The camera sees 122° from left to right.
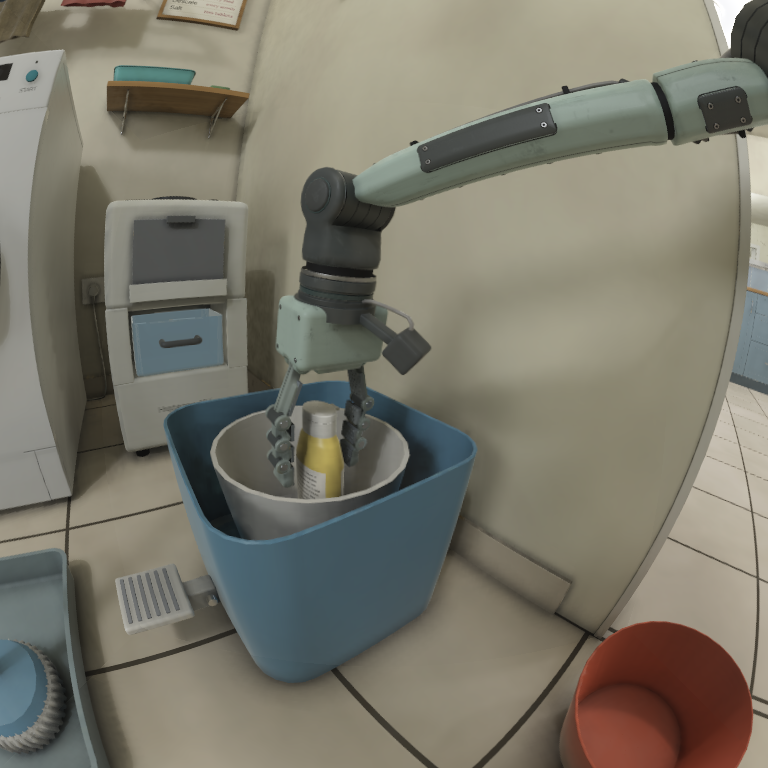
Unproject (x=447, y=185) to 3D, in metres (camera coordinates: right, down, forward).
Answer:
(0.041, -0.128, 0.205)

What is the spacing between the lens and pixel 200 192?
1012mm

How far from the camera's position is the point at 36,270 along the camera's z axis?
0.392 m

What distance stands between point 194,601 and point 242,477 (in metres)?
0.162

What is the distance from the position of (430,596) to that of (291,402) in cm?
31.0

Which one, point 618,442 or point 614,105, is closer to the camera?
point 614,105

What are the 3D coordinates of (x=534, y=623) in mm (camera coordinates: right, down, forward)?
(205, 326, 385)

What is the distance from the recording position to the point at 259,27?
0.852 m

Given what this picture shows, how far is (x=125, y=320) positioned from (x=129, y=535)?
1.350 ft

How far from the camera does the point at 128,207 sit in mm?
518

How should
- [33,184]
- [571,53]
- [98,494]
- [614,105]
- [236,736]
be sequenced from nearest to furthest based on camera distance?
1. [614,105]
2. [236,736]
3. [571,53]
4. [33,184]
5. [98,494]

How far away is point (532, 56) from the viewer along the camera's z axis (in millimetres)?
293

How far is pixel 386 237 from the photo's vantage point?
557mm

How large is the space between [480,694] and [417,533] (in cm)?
22.7

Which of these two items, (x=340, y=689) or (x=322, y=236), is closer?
(x=322, y=236)

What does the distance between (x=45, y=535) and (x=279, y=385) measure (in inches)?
27.67

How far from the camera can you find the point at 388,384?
609mm

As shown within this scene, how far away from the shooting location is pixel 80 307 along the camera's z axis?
85.9 centimetres

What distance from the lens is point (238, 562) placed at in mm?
209

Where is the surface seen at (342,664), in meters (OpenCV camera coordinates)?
(-0.048, 0.325, 0.327)

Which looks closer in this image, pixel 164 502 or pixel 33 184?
pixel 33 184

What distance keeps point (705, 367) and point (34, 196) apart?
0.922 m

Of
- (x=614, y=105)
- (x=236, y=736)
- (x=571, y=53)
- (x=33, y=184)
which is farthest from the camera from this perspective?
(x=33, y=184)
